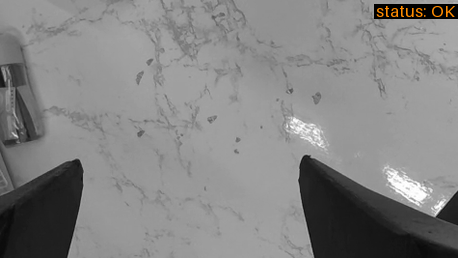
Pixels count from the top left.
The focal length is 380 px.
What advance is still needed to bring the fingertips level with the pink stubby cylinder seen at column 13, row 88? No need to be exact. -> ~9 inches
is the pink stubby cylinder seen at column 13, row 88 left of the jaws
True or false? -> True
